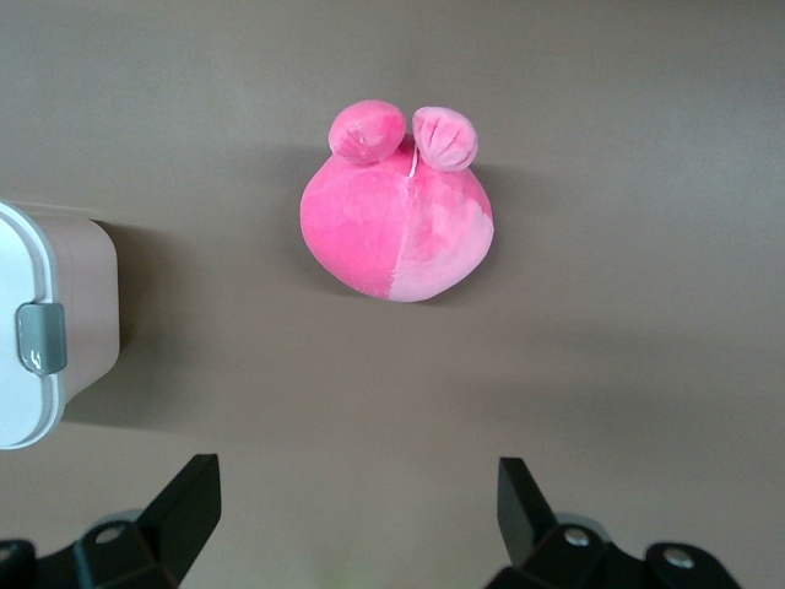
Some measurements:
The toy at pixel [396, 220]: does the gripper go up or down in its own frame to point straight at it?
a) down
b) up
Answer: b
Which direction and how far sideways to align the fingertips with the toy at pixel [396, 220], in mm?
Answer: right: 14 mm
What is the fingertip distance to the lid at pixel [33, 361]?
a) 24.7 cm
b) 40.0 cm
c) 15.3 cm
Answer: b
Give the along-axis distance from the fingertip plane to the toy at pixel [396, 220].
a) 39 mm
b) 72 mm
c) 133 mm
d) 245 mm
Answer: d
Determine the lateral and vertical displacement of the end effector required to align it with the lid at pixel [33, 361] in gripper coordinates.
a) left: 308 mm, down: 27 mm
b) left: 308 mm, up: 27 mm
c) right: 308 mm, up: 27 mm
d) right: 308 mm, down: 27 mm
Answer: a
